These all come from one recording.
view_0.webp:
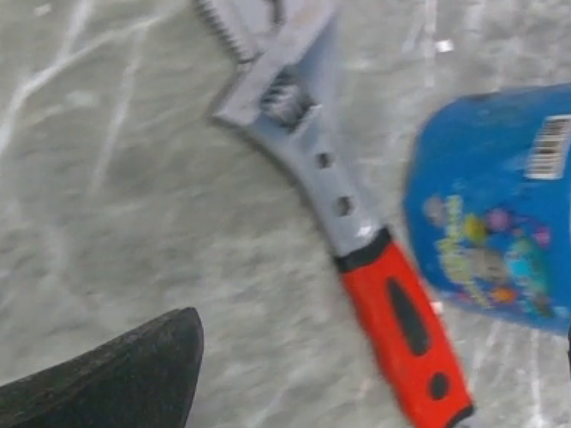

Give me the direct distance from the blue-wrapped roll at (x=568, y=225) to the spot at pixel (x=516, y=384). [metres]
0.162
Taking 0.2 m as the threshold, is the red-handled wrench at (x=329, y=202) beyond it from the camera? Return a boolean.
true
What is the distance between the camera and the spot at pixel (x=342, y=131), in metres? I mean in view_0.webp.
0.274
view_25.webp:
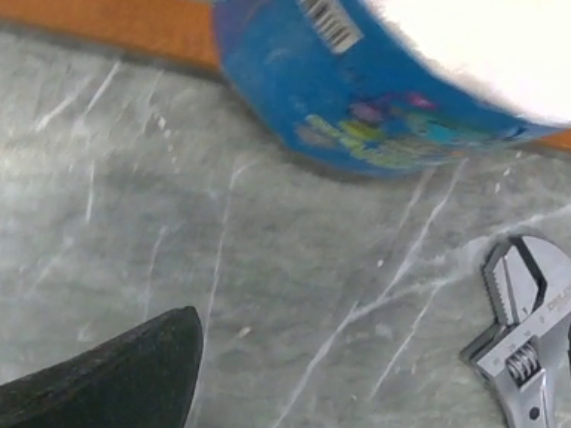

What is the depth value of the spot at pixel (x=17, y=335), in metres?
0.234
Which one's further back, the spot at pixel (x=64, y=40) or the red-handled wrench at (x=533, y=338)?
red-handled wrench at (x=533, y=338)
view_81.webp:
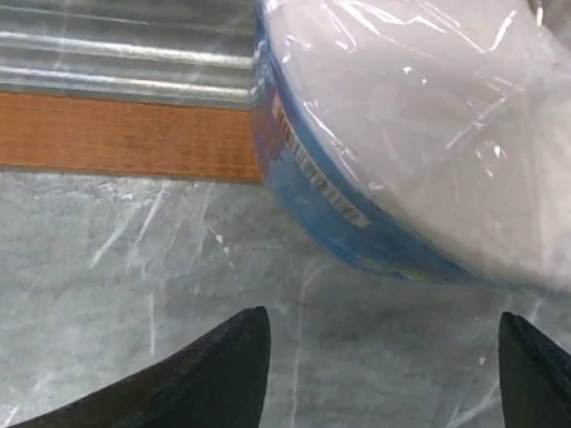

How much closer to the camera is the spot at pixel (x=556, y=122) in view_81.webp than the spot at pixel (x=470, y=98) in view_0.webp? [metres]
0.193
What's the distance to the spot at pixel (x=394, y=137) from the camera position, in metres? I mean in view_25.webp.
0.178
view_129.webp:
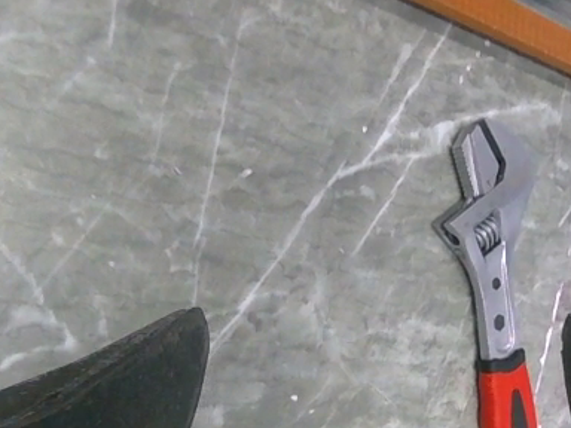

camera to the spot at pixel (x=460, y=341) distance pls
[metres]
0.322
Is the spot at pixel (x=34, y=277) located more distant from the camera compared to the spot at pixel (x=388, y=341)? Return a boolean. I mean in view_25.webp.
false
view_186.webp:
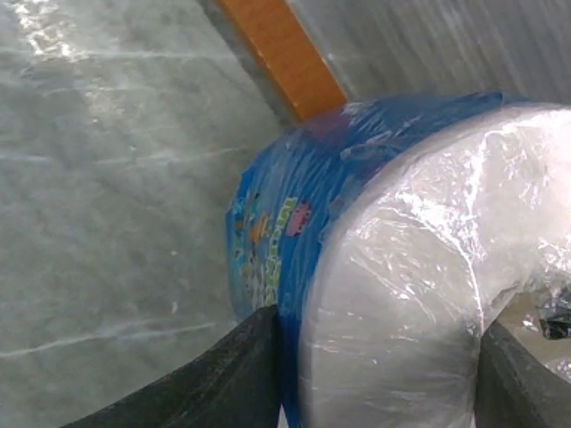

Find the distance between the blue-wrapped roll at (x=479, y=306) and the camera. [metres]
0.129
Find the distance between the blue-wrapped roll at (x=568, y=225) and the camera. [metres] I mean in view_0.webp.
0.200
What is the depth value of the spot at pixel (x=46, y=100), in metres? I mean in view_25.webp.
0.235
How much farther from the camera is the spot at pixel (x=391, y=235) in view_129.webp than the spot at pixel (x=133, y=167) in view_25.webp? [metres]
0.063
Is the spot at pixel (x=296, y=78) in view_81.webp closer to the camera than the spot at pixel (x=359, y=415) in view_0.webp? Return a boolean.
true
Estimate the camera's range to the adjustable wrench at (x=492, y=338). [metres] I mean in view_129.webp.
0.317
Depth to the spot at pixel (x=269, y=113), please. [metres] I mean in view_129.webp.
0.282
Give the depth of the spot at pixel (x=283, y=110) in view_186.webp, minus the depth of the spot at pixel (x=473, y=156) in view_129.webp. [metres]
-0.044
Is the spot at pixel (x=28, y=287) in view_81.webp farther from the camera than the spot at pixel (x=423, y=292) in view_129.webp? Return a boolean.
false
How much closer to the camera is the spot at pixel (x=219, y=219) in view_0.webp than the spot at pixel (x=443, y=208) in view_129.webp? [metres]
0.067
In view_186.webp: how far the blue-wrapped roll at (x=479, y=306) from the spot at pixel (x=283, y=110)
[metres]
0.157
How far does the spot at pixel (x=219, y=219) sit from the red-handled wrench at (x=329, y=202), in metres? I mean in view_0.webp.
0.044
